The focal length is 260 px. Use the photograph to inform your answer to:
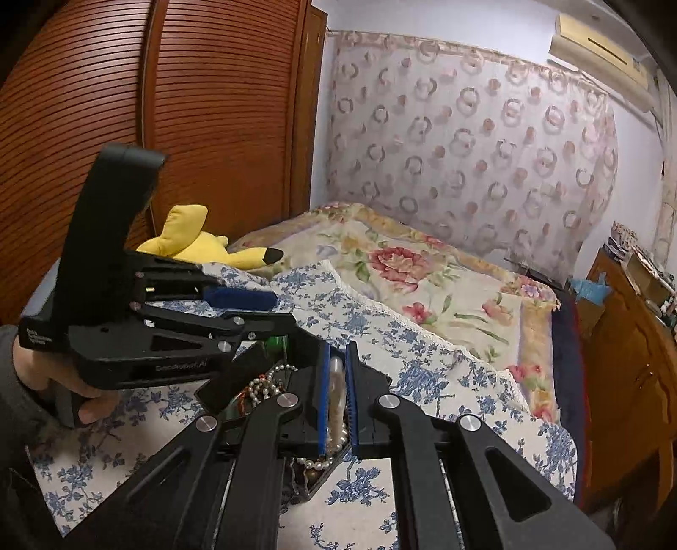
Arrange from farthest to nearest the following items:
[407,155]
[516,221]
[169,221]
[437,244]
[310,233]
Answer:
[407,155] → [516,221] → [437,244] → [310,233] → [169,221]

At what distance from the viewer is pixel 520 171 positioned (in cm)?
135.0

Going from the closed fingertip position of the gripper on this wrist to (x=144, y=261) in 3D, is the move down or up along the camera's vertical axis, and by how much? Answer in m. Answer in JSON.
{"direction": "up", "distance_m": 0.053}

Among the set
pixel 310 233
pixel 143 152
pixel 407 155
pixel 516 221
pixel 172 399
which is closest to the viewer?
pixel 143 152

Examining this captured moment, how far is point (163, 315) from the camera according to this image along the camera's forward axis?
0.113m

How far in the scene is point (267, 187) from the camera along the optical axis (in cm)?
115.2

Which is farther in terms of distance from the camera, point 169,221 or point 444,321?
point 444,321

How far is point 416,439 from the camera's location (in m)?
0.061

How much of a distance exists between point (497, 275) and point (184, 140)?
140.6 cm

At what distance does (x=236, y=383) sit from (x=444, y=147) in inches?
76.01

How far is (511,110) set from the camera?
3.825 feet

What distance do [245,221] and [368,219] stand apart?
2.019 feet

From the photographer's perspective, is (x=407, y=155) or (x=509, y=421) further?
(x=407, y=155)

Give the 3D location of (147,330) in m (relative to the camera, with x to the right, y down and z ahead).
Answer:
(-0.090, 0.021, 0.098)

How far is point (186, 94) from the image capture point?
0.579 m

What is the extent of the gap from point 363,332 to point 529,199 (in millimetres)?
1668

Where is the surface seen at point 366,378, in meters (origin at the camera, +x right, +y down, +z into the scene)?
(0.011, 0.035, 0.095)

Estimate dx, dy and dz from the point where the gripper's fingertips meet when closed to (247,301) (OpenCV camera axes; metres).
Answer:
(-0.067, -0.025, 0.055)

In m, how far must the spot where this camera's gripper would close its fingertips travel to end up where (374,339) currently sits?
0.507

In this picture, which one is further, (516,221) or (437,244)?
(516,221)

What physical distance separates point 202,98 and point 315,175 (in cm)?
155.4

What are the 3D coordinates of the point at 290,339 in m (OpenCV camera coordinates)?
(-0.051, 0.059, 0.274)

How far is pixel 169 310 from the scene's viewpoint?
0.391 ft

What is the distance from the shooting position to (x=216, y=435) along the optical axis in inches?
2.37

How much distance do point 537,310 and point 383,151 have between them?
1.576 meters

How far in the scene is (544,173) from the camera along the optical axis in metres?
1.246

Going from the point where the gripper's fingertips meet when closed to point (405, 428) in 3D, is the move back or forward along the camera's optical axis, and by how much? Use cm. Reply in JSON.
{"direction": "back", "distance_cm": 6.4}
